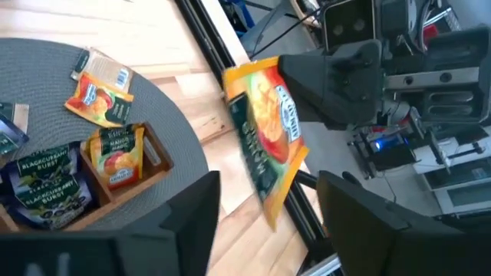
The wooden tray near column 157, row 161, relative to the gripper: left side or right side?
left

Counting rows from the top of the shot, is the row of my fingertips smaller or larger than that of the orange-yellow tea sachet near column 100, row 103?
larger

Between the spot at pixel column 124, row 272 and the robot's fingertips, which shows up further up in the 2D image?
the robot's fingertips

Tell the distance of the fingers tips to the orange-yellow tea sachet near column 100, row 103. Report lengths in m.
0.325 metres

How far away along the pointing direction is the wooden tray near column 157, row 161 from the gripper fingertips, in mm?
209 millimetres

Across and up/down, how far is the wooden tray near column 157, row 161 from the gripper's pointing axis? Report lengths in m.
0.133 metres left, then 0.086 metres down

